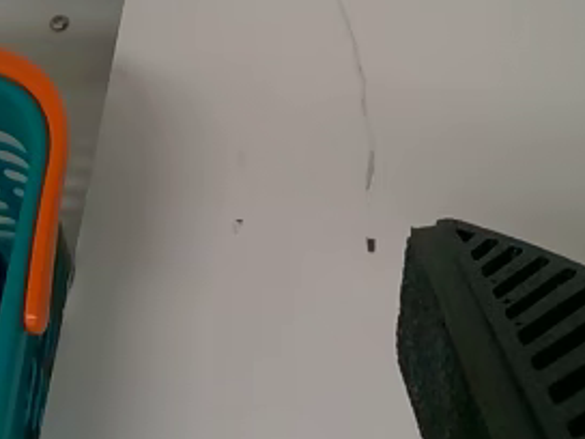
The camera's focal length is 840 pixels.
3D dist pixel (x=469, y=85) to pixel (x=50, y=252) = 21.1 centimeters
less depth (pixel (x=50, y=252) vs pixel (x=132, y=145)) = pixel (x=50, y=252)
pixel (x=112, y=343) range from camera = 34.9 centimeters
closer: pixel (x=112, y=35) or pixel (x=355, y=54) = pixel (x=355, y=54)
